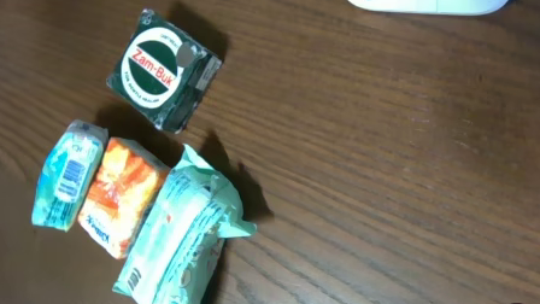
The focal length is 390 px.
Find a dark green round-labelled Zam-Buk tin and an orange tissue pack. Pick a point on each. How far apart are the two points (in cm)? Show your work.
Dark green round-labelled Zam-Buk tin: at (163, 69), depth ≈ 26.8 cm
Orange tissue pack: at (122, 192), depth ≈ 27.2 cm
Gap in the image plane ≈ 8.9 cm
Depth gap = 27.2 - 26.8 = 0.4 cm
Distance = √(gap in the image plane² + depth gap²) = √(8.9² + 0.4²) = 8.9 cm
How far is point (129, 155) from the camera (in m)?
0.27
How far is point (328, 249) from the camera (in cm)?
24.3
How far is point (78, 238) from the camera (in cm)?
33.1
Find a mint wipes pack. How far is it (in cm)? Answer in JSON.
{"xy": [180, 247], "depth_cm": 24.7}
